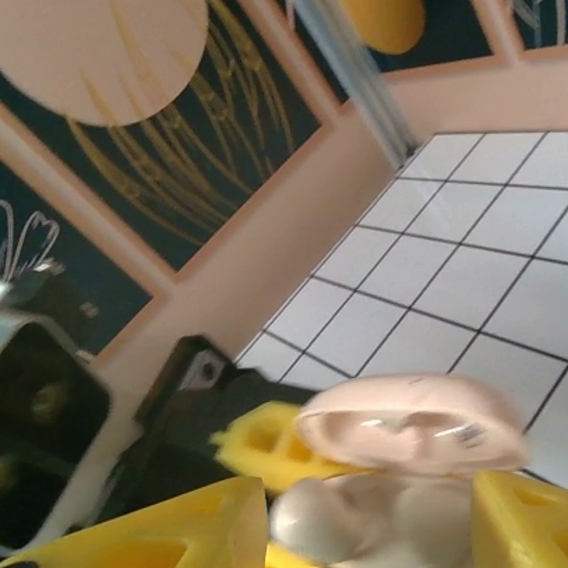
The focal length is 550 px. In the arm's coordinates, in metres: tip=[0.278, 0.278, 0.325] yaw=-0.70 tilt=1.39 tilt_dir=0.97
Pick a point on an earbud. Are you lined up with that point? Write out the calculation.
Earbud: pixel (316, 524)
Going straight down, the gripper lands at: (420, 554)
Gap right in the image ≈ -0.015 m
Gap up in the image ≈ 0.004 m
Image right, in the arm's axes = (cos(yaw), sin(yaw)) = (cos(-0.70), sin(-0.70)) = (0.765, -0.644)
Image up, in the arm's axes = (-sin(yaw), cos(yaw)) = (0.644, 0.765)
Move = gap right * image right + gap up * image up = -0.015 * (0.765, -0.644) + 0.004 * (0.644, 0.765) = (-0.009, 0.013) m
Goal = tip + move = (0.278, 0.278) + (-0.009, 0.013) = (0.269, 0.291) m
Distance to move = sqrt((-0.009)^2 + 0.013^2) = 0.016 m
Lined up (within 0.02 m)? 0.016 < 0.02, so yes
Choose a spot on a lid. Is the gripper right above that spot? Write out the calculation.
Lid: pixel (417, 424)
Going straight down, the gripper lands at: (420, 554)
Gap right in the image ≈ 0.006 m
Gap up in the image ≈ 0.024 m
Image right, in the arm's axes = (cos(yaw), sin(yaw)) = (cos(-0.70), sin(-0.70)) = (0.765, -0.644)
Image up, in the arm's axes = (-sin(yaw), cos(yaw)) = (0.644, 0.765)
Move = gap right * image right + gap up * image up = 0.006 * (0.765, -0.644) + 0.024 * (0.644, 0.765) = (0.020, 0.014) m
Goal = tip + move = (0.278, 0.278) + (0.020, 0.014) = (0.298, 0.292) m
Distance to move = sqrt(0.020^2 + 0.014^2) = 0.024 m
Lined up (within 0.02 m)? 0.024 >= 0.02, so no
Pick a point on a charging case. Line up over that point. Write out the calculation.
Charging case: pixel (387, 526)
Going straight down, the gripper lands at: (420, 554)
Gap right in the image ≈ -0.005 m
Gap up in the image ≈ 0.006 m
Image right, in the arm's axes = (cos(yaw), sin(yaw)) = (cos(-0.70), sin(-0.70)) = (0.765, -0.644)
Image up, in the arm's axes = (-sin(yaw), cos(yaw)) = (0.644, 0.765)
Move = gap right * image right + gap up * image up = -0.005 * (0.765, -0.644) + 0.006 * (0.644, 0.765) = (0.000, 0.008) m
Goal = tip + move = (0.278, 0.278) + (0.000, 0.008) = (0.278, 0.286) m
Distance to move = sqrt(0.000^2 + 0.008^2) = 0.008 m
Lined up before the move (within 0.02 m)? 0.008 < 0.02, so yes
